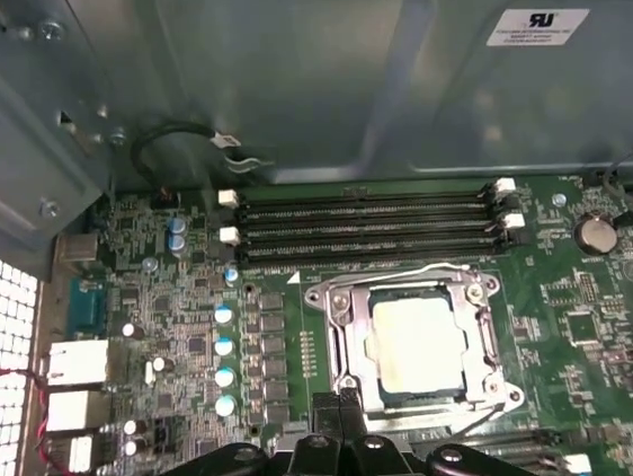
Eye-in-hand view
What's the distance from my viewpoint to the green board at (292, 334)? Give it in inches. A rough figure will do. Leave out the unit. 9
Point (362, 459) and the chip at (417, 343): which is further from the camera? chip at (417, 343)
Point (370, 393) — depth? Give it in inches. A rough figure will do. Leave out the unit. 8
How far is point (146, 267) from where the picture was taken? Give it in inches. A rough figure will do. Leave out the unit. 9
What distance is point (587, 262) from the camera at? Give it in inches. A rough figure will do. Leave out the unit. 10
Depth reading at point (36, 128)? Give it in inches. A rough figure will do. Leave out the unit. 5
